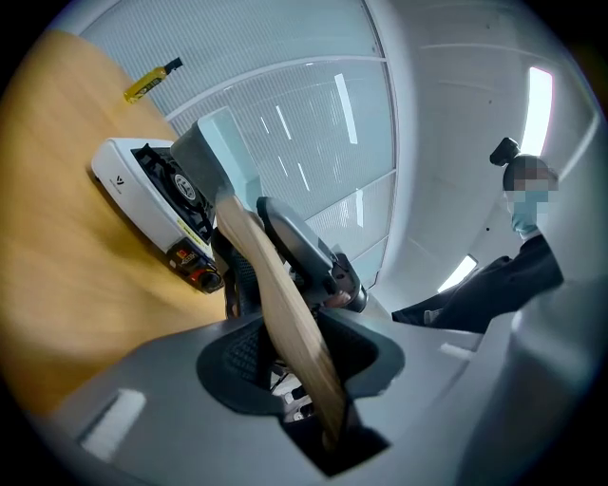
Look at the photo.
What distance is the spot at (425,243) from the camera at? No need to be exact. Spell it out. Answer: Seven feet.
What distance is the spot at (327,218) from the camera at? No need to be exact. Spell it out. Answer: Four feet.
What distance is the spot at (392,250) from the camera at? No need to be exact. Spell it out. Answer: Eight feet.
What distance is the spot at (379,193) from the camera at? No need to be exact. Spell it out. Answer: Five feet.
What distance is the spot at (208,293) from the camera at? No need to be exact. Spell it out. Answer: One foot.
What distance is the spot at (412,270) from the camera at? No need to be exact. Spell it out. Answer: Eight feet.
Estimate, in the real 3D scene, the distance from the spot at (412,270) to the handle located at (276,305). No need to be exact. Spell it out. Answer: Eleven feet.
